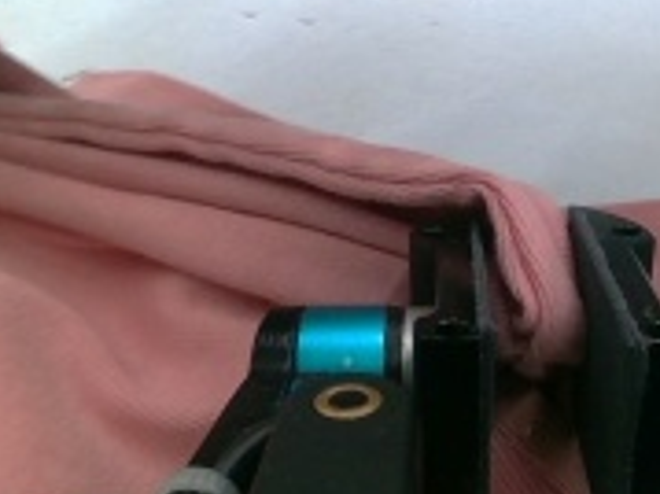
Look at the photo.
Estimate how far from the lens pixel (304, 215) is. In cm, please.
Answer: 14.1 centimetres
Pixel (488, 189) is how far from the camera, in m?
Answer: 0.108 metres
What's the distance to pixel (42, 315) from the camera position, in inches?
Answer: 5.5 inches
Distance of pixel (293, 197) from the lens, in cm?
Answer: 14.1 centimetres
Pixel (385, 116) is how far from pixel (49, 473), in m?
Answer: 0.137 metres
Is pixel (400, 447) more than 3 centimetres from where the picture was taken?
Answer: Yes
